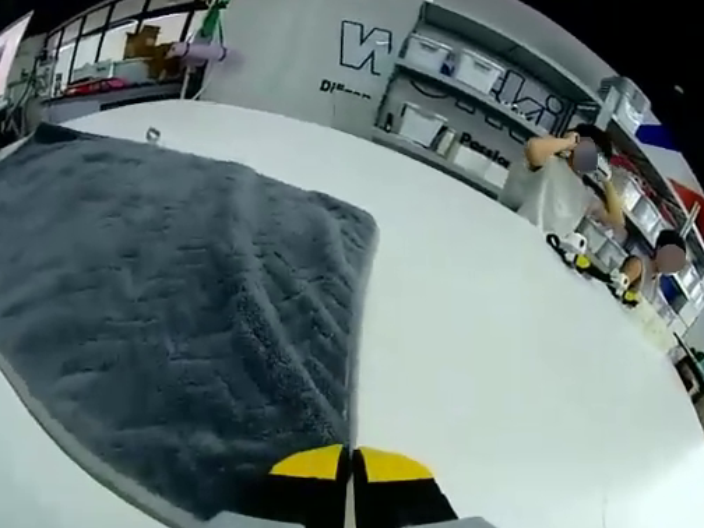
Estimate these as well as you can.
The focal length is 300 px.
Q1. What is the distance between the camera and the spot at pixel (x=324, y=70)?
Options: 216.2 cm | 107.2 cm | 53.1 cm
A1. 216.2 cm

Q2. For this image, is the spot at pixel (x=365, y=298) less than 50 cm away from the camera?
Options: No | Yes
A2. Yes

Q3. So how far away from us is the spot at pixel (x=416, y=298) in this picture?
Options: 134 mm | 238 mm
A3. 238 mm

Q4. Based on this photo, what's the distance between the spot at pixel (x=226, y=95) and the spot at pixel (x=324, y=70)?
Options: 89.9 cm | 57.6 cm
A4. 89.9 cm

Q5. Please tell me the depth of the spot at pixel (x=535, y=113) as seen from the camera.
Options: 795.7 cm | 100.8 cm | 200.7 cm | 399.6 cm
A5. 200.7 cm

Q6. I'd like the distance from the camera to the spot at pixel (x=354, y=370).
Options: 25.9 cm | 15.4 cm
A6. 15.4 cm

